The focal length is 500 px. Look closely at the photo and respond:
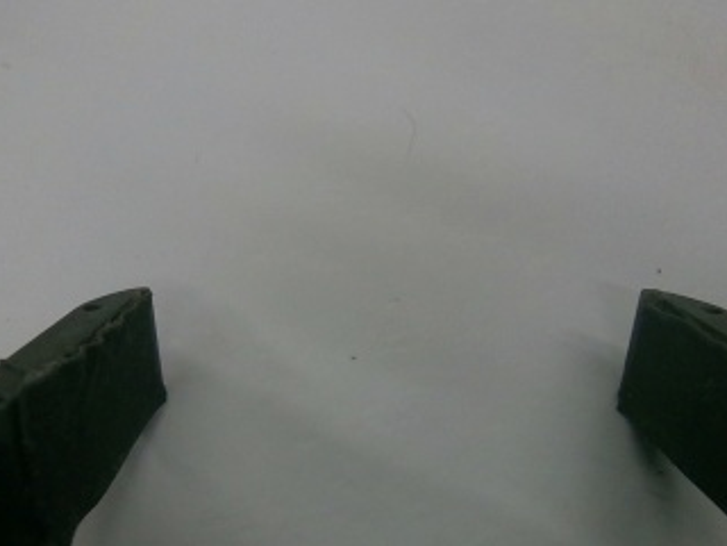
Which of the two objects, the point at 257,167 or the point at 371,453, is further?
the point at 257,167

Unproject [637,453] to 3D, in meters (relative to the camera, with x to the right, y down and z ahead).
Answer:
(0.051, 0.034, 0.094)

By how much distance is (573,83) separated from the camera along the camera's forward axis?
13.2cm

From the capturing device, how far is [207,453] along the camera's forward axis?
0.090 metres

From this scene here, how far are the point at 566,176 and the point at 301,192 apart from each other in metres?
0.063

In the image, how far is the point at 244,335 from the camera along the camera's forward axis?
3.96 inches

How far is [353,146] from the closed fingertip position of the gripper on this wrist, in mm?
39

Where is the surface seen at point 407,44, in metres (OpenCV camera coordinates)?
(0.012, -0.064, 0.139)

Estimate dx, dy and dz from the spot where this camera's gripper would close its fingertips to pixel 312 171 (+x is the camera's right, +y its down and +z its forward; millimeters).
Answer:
(-16, -31, 5)

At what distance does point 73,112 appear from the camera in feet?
0.409

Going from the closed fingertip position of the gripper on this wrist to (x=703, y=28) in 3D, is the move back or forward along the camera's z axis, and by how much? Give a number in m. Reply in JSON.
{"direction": "forward", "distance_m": 0.026}

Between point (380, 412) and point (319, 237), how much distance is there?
0.040 metres

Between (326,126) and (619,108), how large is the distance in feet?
0.246

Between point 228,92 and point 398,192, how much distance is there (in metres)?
0.054

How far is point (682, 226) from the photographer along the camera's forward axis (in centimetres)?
11.4

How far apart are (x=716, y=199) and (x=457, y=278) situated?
65 mm

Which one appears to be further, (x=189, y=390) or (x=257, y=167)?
(x=257, y=167)

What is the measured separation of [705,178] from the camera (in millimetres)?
119

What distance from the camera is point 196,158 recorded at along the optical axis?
11.9 cm

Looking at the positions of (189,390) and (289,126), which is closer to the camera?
(189,390)

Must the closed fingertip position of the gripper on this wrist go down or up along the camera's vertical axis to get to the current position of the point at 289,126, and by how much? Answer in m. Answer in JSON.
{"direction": "up", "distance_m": 0.043}

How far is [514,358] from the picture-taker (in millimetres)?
101

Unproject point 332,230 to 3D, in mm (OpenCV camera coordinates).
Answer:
(-7, -9, 111)

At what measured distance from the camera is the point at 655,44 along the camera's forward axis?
0.137 m

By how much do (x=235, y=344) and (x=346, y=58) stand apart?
8.5 centimetres
